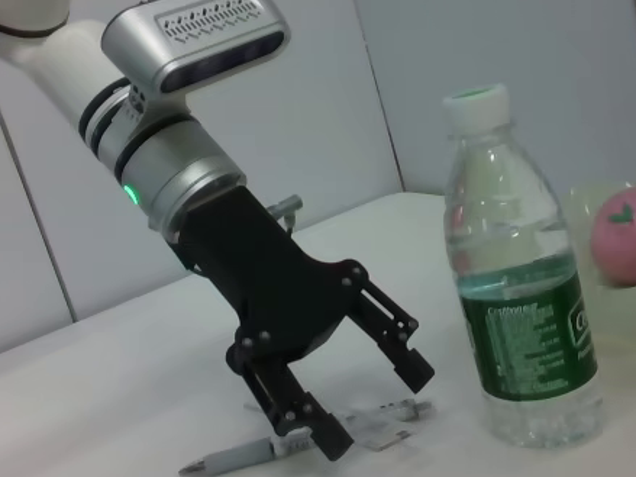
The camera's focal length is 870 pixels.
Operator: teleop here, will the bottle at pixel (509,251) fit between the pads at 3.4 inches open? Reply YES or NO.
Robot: YES
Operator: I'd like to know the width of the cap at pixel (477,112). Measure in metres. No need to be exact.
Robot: ~0.03 metres
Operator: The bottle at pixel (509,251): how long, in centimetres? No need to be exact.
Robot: ~18 centimetres
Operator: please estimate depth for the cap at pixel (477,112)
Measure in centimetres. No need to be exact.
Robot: ~40 centimetres
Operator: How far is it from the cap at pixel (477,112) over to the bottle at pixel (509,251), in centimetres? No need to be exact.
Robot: ~7 centimetres
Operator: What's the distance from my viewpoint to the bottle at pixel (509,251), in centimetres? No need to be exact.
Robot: ~41 centimetres
